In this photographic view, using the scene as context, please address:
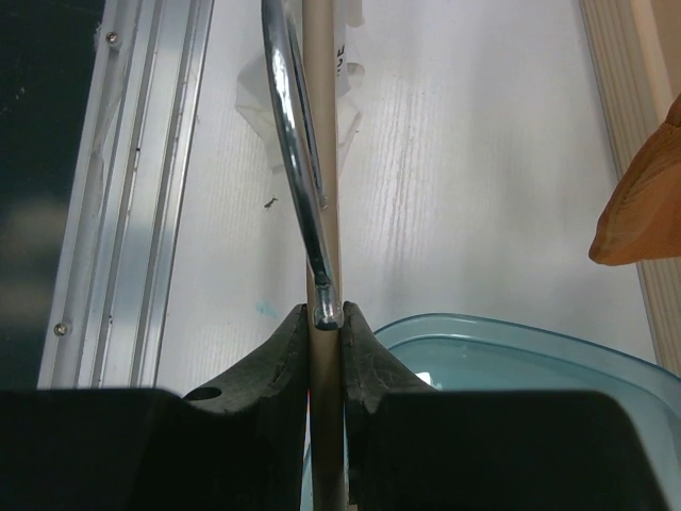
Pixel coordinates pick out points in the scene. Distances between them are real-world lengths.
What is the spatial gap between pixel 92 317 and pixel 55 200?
0.099 metres

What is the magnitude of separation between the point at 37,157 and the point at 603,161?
0.468 metres

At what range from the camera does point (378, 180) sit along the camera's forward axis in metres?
0.346

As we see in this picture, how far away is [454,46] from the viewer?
0.358 m

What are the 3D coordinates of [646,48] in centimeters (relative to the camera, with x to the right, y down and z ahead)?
(22.4, -15.5, 30.7)

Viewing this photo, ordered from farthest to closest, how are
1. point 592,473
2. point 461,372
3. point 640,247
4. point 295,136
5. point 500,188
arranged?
point 500,188 > point 461,372 > point 640,247 > point 295,136 > point 592,473

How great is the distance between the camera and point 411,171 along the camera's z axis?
1.140ft

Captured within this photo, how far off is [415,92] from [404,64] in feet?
0.085

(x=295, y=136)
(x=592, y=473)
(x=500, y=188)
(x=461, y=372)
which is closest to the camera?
(x=592, y=473)

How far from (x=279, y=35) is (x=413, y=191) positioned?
0.257m

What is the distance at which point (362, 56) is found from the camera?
35.5cm

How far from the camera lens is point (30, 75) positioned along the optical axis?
34.3 centimetres

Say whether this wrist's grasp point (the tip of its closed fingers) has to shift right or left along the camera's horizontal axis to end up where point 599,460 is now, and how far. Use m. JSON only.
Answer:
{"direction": "right", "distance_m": 0.024}

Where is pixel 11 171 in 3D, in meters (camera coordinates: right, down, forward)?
(-0.267, -0.070, 0.335)

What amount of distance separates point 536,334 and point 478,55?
0.244 meters

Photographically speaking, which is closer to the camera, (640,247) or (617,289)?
(640,247)

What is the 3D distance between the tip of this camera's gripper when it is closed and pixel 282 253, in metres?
0.195

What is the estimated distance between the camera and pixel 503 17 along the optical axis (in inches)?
14.25

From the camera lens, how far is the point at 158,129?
344 millimetres

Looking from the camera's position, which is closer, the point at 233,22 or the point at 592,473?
the point at 592,473

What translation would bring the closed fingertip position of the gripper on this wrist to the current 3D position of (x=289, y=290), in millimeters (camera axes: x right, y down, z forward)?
(-37, 6, 187)

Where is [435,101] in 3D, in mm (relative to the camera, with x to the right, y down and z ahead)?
(78, -132, 353)

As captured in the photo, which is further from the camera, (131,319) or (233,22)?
(233,22)

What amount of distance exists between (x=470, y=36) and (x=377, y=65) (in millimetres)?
86

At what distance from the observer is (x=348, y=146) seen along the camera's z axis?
34.7 cm

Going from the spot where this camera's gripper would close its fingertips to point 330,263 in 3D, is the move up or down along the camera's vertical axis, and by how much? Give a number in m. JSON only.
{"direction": "up", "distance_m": 0.018}

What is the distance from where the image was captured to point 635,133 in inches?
12.74
